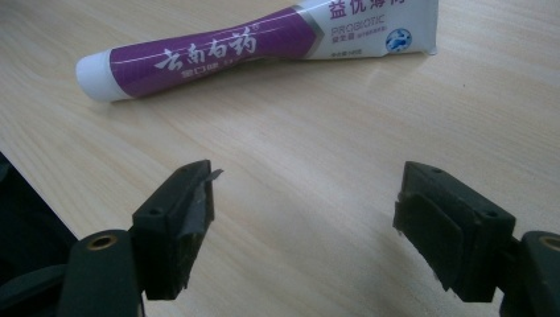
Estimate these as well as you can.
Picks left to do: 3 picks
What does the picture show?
A tube of toothpaste lies on a light wooden table in front of two black gripper jaws.
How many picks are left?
3 picks
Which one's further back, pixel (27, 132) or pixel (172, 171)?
pixel (27, 132)
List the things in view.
A toothpaste tube, a wooden table and a black gripper.
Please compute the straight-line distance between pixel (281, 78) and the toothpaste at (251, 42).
roughly 32 mm
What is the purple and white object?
It is a tube of toothpaste.
